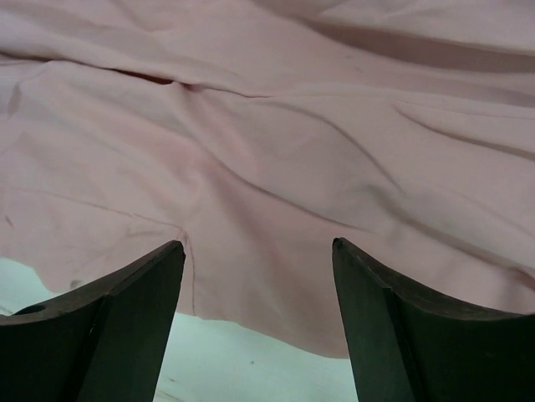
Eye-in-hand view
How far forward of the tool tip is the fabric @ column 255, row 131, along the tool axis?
11.9 centimeters

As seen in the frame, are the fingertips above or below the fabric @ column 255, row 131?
below

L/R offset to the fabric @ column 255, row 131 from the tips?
left by 0.5 centimeters

